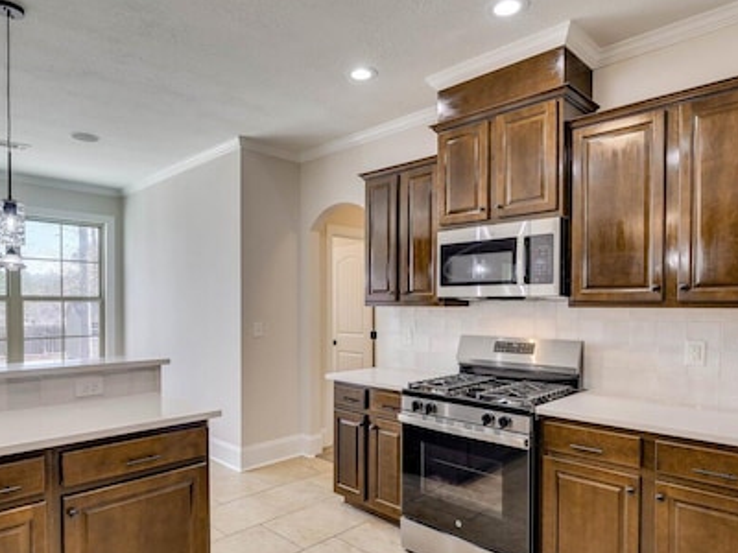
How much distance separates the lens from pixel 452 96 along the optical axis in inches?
126

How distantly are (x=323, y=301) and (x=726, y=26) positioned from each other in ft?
11.3

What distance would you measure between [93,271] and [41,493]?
4964 mm

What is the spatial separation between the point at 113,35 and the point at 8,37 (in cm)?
55

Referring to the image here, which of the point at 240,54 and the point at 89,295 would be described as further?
the point at 89,295

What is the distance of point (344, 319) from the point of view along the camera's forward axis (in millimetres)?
5360

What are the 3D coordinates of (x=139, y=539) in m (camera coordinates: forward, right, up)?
(2.03, -0.94, -1.08)

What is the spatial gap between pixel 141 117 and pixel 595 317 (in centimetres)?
345

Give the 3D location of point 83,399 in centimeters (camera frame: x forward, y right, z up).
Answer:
(242, -136, -59)

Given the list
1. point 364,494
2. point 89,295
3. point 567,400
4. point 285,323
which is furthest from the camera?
point 89,295

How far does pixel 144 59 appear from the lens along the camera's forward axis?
10.0ft

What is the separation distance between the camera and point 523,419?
2.38 meters

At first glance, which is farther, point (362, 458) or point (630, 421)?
point (362, 458)

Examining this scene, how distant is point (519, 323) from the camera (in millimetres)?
3214

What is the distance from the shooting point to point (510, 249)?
9.31 feet

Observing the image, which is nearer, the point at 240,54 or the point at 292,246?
the point at 240,54

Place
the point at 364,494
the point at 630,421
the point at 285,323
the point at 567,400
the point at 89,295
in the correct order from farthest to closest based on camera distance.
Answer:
the point at 89,295 > the point at 285,323 > the point at 364,494 > the point at 567,400 > the point at 630,421

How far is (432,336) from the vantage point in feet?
12.2

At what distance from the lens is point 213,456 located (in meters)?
4.60

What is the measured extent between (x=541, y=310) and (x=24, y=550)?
274 centimetres

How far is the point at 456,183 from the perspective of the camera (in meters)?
3.13

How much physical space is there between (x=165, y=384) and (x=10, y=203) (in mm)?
2869

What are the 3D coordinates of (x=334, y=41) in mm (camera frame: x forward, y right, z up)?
(2852, -183, 1227)
